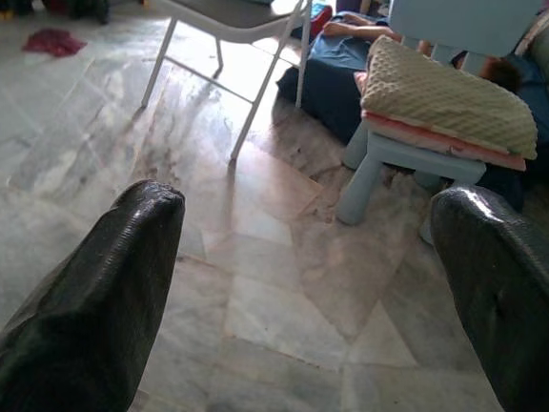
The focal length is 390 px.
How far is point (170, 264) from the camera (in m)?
0.09
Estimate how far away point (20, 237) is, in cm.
91.3
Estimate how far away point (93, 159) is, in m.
1.12
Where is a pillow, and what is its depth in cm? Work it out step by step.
Pixel: (415, 92)
Edge pixels: (369, 71), (535, 132)
Size in the image = √((535 − 369)² + (132 − 71)²) = 177 px
Real size ≈ 40.7 cm
Distance from the camera = focal length × real size ÷ size in the image = 390 × 40.7 ÷ 177 = 89.7 cm
